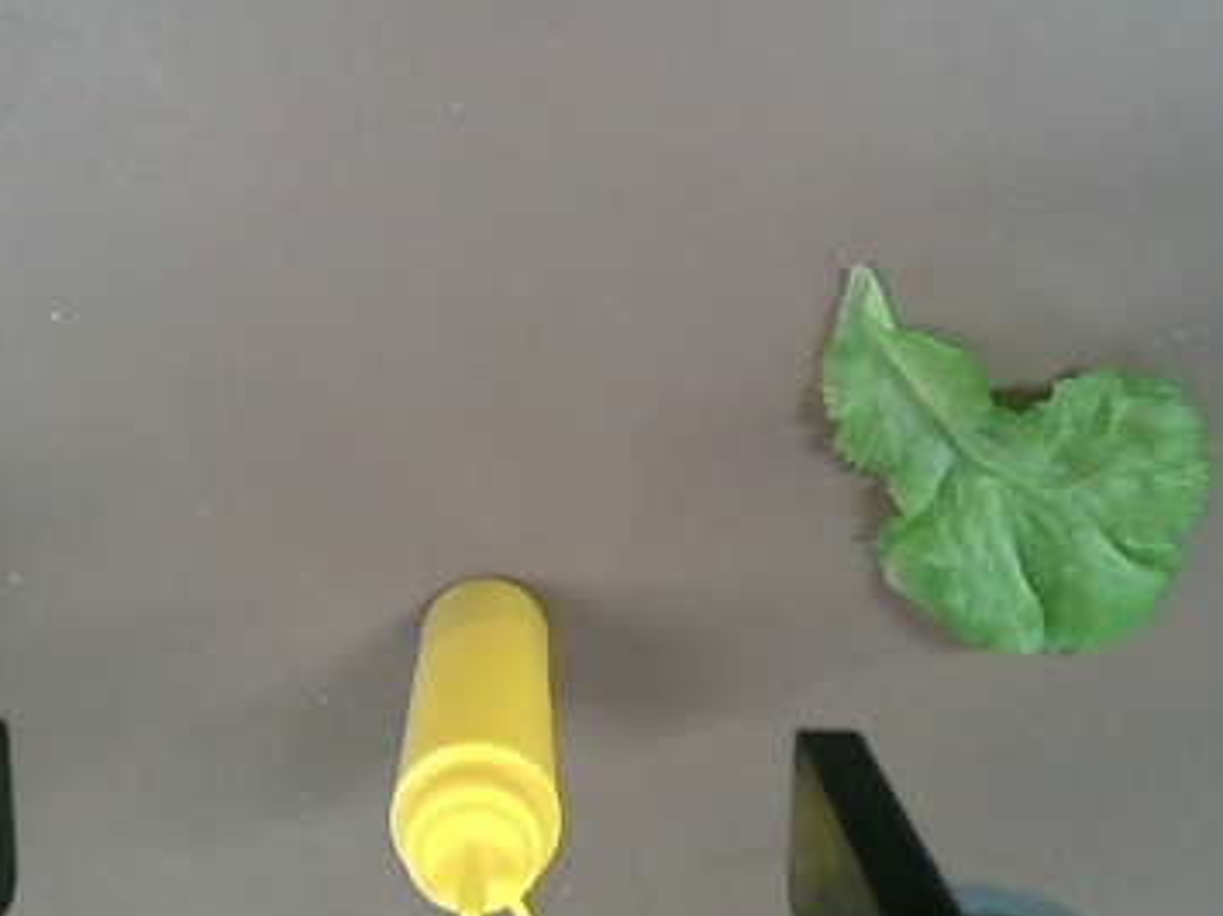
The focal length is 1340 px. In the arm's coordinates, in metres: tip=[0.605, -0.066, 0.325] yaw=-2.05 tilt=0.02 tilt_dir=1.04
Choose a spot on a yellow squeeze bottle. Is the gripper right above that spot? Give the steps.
Yellow squeeze bottle: at (473, 793)
Going straight down, the gripper lands at: (478, 334)
Gap right in the picture ≈ 0.001 m
Gap up in the picture ≈ -0.103 m
Picture right, in the arm's axes = (cos(yaw), sin(yaw)) = (cos(-2.05), sin(-2.05)) = (-0.461, -0.887)
Picture up, in the arm's axes = (-sin(yaw), cos(yaw)) = (0.887, -0.461)
Move = gap right × picture right + gap up × picture up = 0.001 × (-0.461, -0.887) + (-0.103) × (0.887, -0.461) = (-0.092, 0.047) m
Target = tip + move = (0.605, -0.066) + (-0.092, 0.047) = (0.513, -0.019) m
Length of the move = √((-0.092)² + 0.047²) = 0.103 m
Lined up (within 0.02 m)? 0.103 ≥ 0.02, so no
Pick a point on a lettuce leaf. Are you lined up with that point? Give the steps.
Lettuce leaf: at (1038, 525)
Going straight down, the gripper lands at: (478, 334)
Gap right in the picture ≈ 0.205 m
Gap up in the picture ≈ -0.073 m
Picture right, in the arm's axes = (cos(yaw), sin(yaw)) = (cos(-2.05), sin(-2.05)) = (-0.461, -0.887)
Picture up, in the arm's axes = (-sin(yaw), cos(yaw)) = (0.887, -0.461)
Move = gap right × picture right + gap up × picture up = 0.205 × (-0.461, -0.887) + (-0.073) × (0.887, -0.461) = (-0.159, -0.148) m
Target = tip + move = (0.605, -0.066) + (-0.159, -0.148) = (0.446, -0.214) m
Length of the move = √((-0.159)² + (-0.148)²) = 0.217 m
Lined up (within 0.02 m)? 0.217 ≥ 0.02, so no
